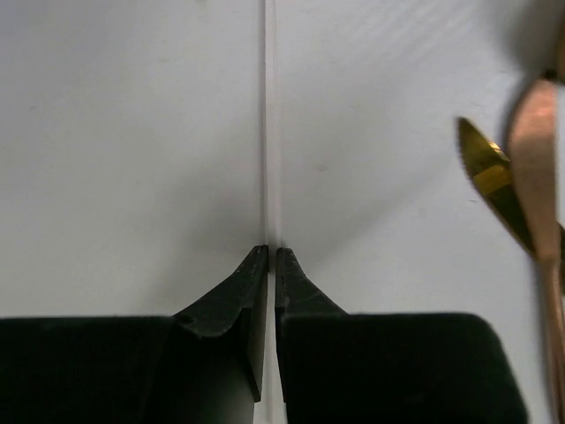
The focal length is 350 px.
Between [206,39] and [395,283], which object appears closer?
[206,39]

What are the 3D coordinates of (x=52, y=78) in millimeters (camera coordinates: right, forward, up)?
(-85, 124, 51)

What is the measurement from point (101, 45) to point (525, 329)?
8.46 inches

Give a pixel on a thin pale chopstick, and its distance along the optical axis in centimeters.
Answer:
(272, 132), 12.9 centimeters

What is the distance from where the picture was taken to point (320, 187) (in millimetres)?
138

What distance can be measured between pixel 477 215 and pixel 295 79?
0.089 meters

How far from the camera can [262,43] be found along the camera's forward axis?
4.53 inches

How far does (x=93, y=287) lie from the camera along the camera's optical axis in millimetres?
169

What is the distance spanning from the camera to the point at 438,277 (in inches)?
6.04

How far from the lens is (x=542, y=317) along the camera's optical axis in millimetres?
158

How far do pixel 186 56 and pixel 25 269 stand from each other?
13.2 centimetres

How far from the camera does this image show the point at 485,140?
12.4 cm

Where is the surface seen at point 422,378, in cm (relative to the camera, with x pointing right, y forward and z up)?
(1.2, 3.0, -1.4)

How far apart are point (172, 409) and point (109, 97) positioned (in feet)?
0.399

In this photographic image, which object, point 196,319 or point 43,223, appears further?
point 43,223

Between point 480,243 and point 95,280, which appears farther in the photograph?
point 95,280

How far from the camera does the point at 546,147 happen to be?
0.124 meters

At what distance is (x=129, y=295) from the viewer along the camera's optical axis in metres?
0.169
